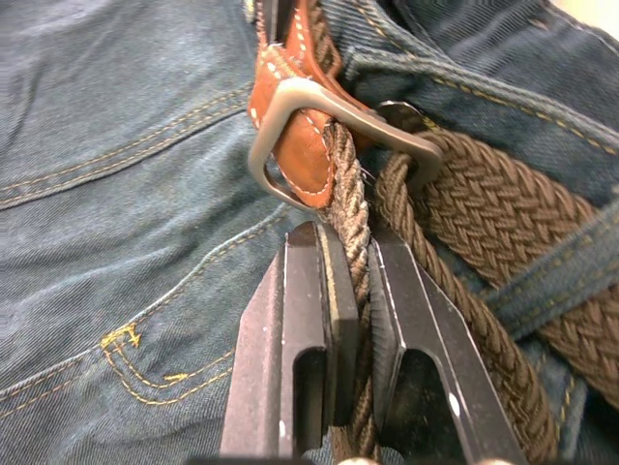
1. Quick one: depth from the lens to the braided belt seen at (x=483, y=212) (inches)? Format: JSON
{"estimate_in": 3.5}
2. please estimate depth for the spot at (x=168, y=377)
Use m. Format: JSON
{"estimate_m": 0.123}
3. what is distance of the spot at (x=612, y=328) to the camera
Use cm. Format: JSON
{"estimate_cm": 7.1}
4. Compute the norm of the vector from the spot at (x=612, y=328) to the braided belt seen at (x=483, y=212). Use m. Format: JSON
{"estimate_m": 0.033}
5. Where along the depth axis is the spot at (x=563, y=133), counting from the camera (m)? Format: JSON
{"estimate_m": 0.081}
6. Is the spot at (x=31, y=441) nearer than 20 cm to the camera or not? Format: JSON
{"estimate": true}
